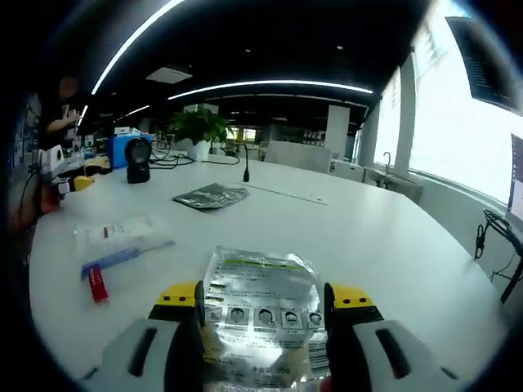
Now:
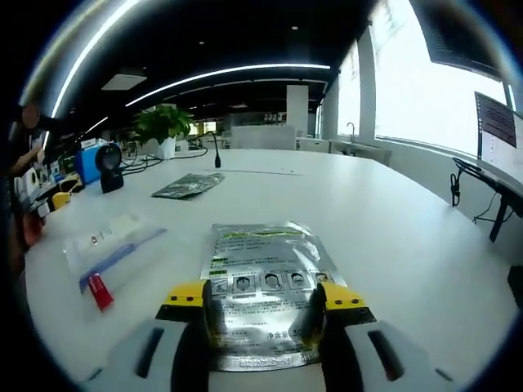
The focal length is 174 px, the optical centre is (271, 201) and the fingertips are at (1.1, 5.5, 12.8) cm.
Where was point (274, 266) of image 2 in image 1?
[270, 302]
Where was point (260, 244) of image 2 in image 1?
[260, 276]
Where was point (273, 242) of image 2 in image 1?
[273, 275]
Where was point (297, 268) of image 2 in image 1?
[293, 307]
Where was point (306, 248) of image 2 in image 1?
[304, 286]
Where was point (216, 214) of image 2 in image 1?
[230, 235]
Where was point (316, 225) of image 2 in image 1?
[325, 260]
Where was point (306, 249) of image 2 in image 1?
[304, 287]
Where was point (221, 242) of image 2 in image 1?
[221, 267]
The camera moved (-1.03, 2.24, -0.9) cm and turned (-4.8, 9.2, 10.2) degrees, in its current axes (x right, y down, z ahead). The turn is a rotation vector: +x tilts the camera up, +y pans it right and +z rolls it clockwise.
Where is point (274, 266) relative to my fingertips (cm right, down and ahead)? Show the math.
Match in image 1: (270, 302)
Lens distortion: too large to triangulate
Estimated depth ≈ 13.5 cm
Right of the camera ≈ 0.3 cm
Down from the camera ≈ 5.4 cm
From the fingertips = (right, down, depth) − fingertips = (0.3, 5.4, 13.5) − (1.1, 5.5, 12.8) = (-0.8, -0.1, 0.7) cm
Between the fingers? maybe
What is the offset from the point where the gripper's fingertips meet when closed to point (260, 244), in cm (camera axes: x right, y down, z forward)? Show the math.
Match in image 1: (260, 276)
Lens distortion: too large to triangulate
Estimated depth ≈ 16.2 cm
Right of the camera ≈ -1.1 cm
Down from the camera ≈ 4.2 cm
From the fingertips = (right, down, depth) − fingertips = (-1.1, 4.2, 16.2) − (1.1, 5.5, 12.8) = (-2.2, -1.3, 3.4) cm
Between the fingers? no
